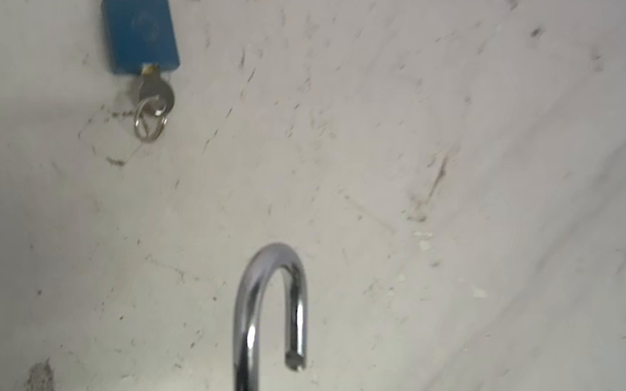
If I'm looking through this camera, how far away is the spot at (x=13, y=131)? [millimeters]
142
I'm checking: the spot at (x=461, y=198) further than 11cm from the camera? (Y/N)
Y
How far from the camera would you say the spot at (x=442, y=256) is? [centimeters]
23.5
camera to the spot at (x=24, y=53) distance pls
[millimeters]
146
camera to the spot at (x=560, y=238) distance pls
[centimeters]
27.7
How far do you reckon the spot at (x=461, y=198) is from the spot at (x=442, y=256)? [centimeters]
2.8
